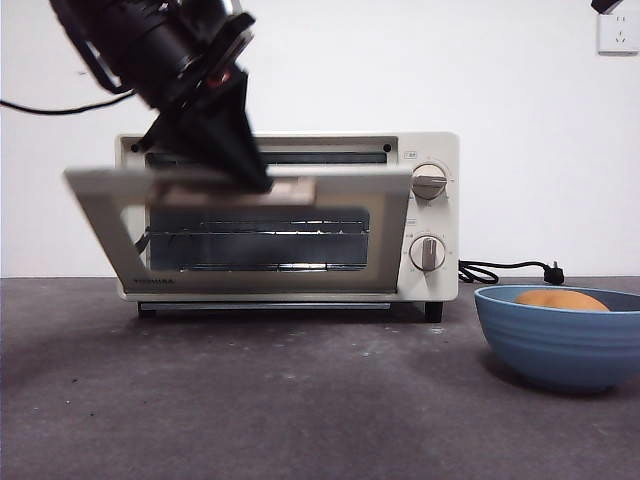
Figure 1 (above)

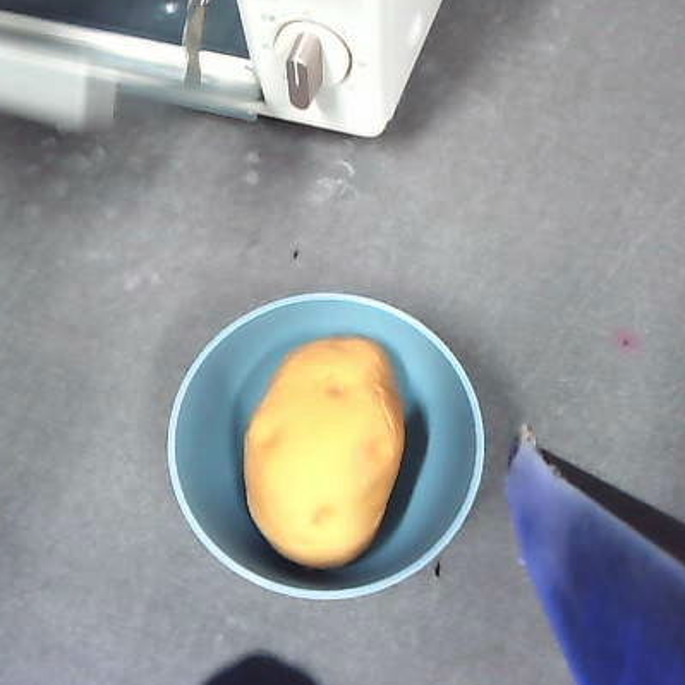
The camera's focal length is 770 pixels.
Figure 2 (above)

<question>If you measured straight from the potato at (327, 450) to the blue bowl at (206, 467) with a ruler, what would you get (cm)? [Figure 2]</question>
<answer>5.7 cm.</answer>
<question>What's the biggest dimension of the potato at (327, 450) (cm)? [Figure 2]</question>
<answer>9.1 cm.</answer>
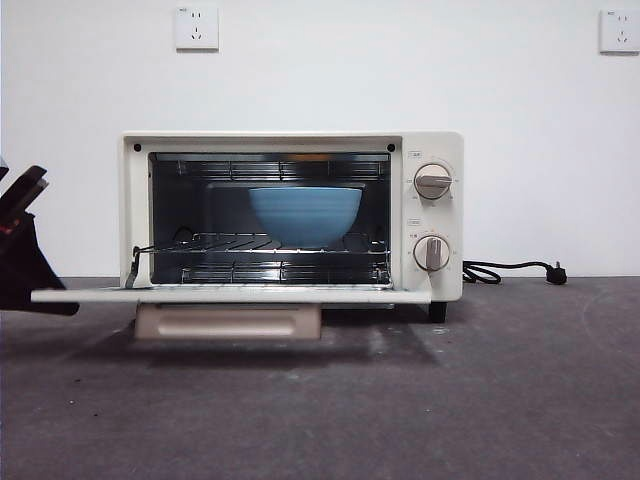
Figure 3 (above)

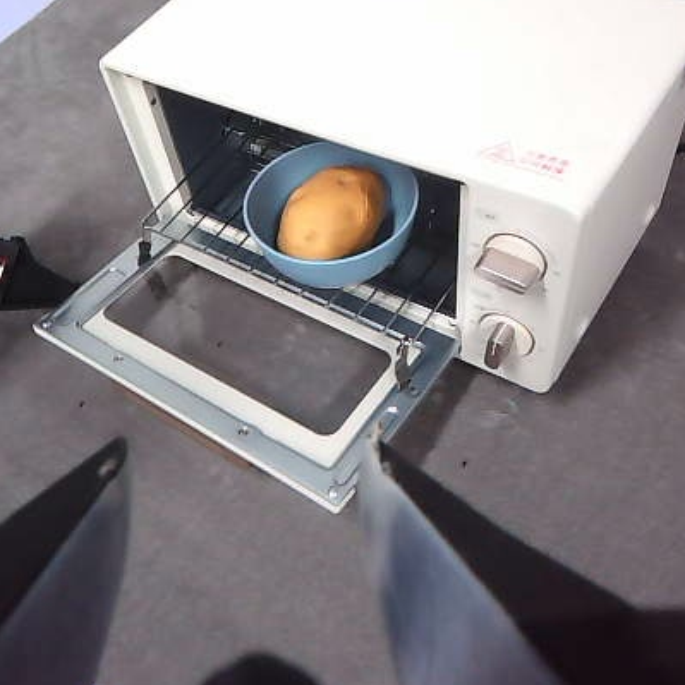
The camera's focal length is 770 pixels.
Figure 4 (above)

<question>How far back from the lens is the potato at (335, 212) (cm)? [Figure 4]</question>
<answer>51.3 cm.</answer>
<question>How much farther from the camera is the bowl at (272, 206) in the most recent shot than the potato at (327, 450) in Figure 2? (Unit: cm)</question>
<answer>26.8 cm.</answer>
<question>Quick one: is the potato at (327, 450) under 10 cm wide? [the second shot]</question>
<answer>Yes.</answer>
